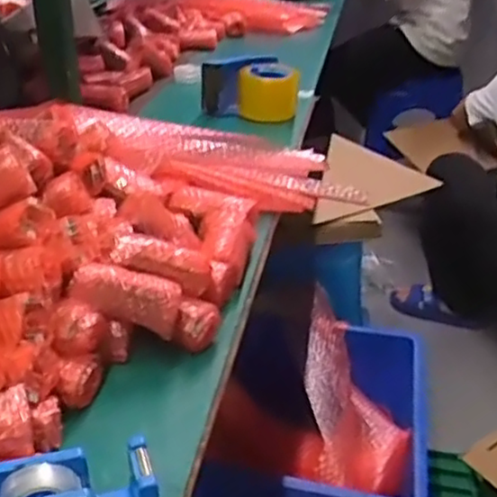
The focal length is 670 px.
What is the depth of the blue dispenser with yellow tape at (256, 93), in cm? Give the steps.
Edge pixels: (201, 89), (298, 89)
True size ≈ 17.5 cm
Size in the image = 298 - 201 = 97 px
Distance from the camera = focal length * true size / size in the image = 670 * 17.5 / 97 = 120.9 cm
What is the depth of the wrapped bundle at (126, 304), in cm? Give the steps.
Edge pixels: (73, 272), (178, 315)
True size ≈ 10.2 cm
Size in the image = sqrt((178 - 73)^2 + (315 - 272)^2) = 113 px
Distance from the camera = focal length * true size / size in the image = 670 * 10.2 / 113 = 60.5 cm
